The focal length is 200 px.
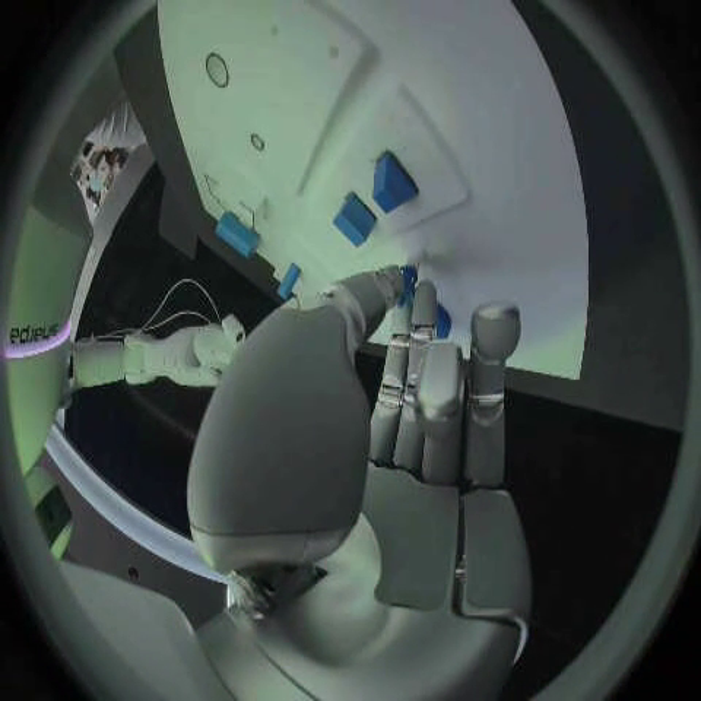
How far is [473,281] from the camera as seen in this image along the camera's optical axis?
4.55 inches

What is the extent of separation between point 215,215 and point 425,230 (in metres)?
0.337

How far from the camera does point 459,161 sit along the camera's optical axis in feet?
0.211

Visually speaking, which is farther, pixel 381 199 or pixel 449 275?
pixel 449 275

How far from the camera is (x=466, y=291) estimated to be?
5.02 inches

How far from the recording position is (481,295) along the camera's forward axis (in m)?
0.121

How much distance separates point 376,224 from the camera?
0.387 feet

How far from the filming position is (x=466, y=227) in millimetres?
89

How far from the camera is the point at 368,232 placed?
112mm

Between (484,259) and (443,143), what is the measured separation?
0.060 meters

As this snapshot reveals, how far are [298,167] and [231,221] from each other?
173 millimetres

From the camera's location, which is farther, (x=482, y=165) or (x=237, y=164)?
(x=237, y=164)

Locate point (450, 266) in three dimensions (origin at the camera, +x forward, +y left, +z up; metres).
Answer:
(0.118, -0.066, 0.046)

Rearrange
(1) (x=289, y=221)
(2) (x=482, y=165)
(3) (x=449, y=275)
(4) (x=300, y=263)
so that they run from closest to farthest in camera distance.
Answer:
(2) (x=482, y=165) → (3) (x=449, y=275) → (1) (x=289, y=221) → (4) (x=300, y=263)

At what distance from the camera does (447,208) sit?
87 mm

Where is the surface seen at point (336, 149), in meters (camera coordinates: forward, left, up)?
(0.089, 0.009, 0.092)

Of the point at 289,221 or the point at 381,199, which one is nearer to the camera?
the point at 381,199

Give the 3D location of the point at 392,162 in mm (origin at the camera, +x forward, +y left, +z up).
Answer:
(76, -19, 72)

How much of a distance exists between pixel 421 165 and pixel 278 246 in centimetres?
21.7

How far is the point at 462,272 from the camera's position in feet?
0.380

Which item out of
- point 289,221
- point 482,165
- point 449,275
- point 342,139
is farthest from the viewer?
point 289,221

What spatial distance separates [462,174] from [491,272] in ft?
0.179

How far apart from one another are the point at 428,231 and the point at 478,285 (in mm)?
46
